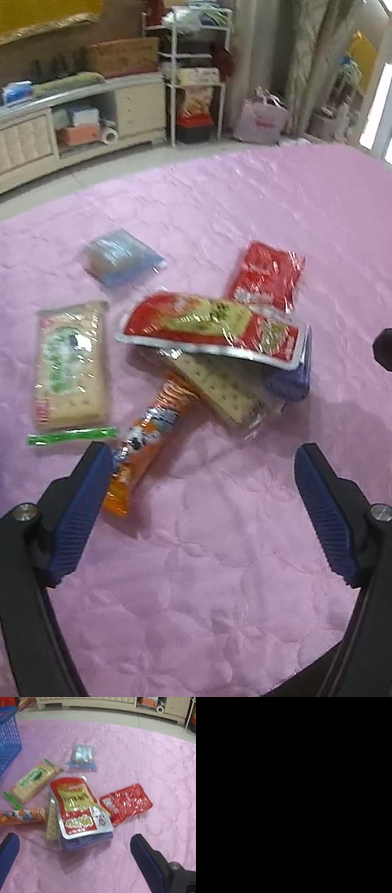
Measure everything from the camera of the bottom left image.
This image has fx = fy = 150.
Q: Not the pixel distance, the real one: how far is the orange tube pack @ (20, 816) from the small green stick pack @ (11, 799)?
A. 40 mm B. 64 mm
A: B. 64 mm
Q: Is the surface at (49, 840) or is the green cracker pack @ (35, 781) the farther one from the camera?
A. the surface at (49, 840) B. the green cracker pack @ (35, 781)
A: B. the green cracker pack @ (35, 781)
Q: whats closer to the camera the red-and-yellow pouch @ (76, 808) or the small green stick pack @ (11, 799)
A. the small green stick pack B. the red-and-yellow pouch
A: B. the red-and-yellow pouch
Q: Estimate the camera's range to the surface at (43, 848).
A. 225 mm B. 406 mm C. 736 mm
A: A. 225 mm
Q: What is the depth value of the surface at (69, 832)?
A. 195 mm B. 105 mm
A: A. 195 mm
Q: How much distance separates the camera from the red pouch @ (125, 802)?
A. 272 mm B. 461 mm
A: A. 272 mm
Q: From this vantage point, how far off is the surface at (141, 885)?
A. 100 mm B. 196 mm
A: B. 196 mm
Q: Is the gap between the camera and the surface at (174, 705) smaller than 600 mm?
A. No B. Yes
A: A. No
